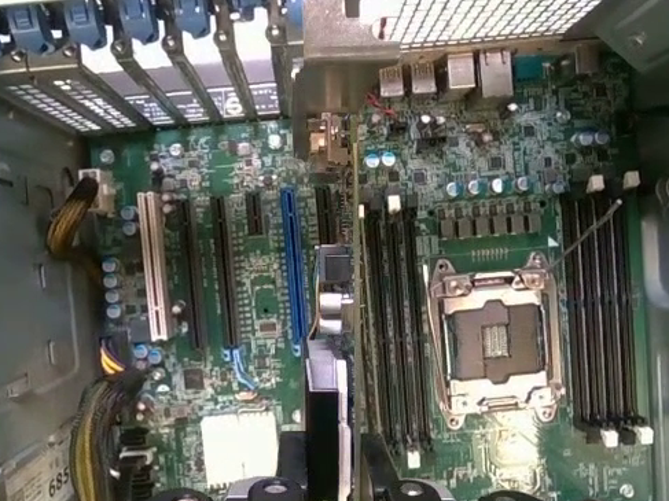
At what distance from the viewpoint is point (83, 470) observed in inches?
9.20

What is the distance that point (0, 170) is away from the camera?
228mm

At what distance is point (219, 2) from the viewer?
0.21 metres

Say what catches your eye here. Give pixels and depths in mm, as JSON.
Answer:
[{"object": "motherboard", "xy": [253, 291], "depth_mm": 319}, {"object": "gpu", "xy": [326, 415], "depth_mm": 145}]

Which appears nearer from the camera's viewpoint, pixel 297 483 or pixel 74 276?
pixel 297 483

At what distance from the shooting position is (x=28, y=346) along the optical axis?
0.24 m

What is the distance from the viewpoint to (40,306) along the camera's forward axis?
0.25 meters

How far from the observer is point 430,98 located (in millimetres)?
324

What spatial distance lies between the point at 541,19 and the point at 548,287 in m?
0.15

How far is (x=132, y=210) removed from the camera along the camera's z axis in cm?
30.9

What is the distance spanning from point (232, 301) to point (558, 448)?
8.46 inches

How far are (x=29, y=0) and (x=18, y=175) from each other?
102 mm

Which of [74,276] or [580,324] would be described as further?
[580,324]

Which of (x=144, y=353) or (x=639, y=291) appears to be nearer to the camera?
(x=144, y=353)

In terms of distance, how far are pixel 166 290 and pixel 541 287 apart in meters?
0.22

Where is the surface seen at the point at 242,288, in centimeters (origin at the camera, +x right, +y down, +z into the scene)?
(-5.5, 2.3, 31.8)

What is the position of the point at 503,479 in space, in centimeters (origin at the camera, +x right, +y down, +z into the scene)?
(10.2, 13.9, 32.8)

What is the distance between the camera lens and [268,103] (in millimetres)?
293
